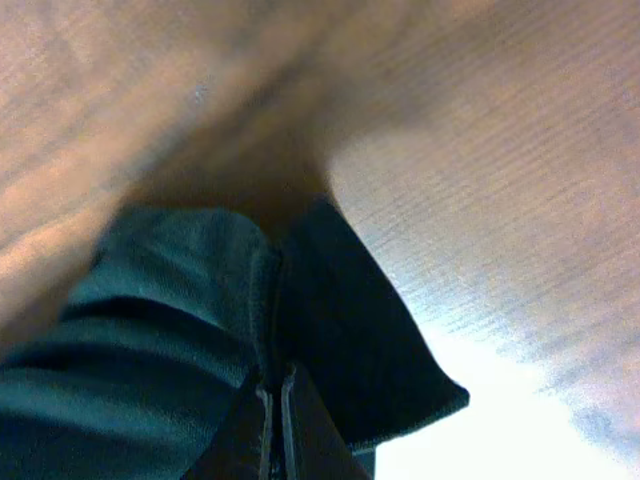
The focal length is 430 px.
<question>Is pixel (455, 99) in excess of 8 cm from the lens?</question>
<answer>Yes</answer>
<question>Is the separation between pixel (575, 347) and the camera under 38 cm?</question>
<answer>Yes</answer>
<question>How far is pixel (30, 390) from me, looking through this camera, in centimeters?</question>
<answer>About 19.3 cm</answer>
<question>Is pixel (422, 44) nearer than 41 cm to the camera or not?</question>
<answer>Yes</answer>
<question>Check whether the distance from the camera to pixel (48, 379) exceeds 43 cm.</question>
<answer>No</answer>
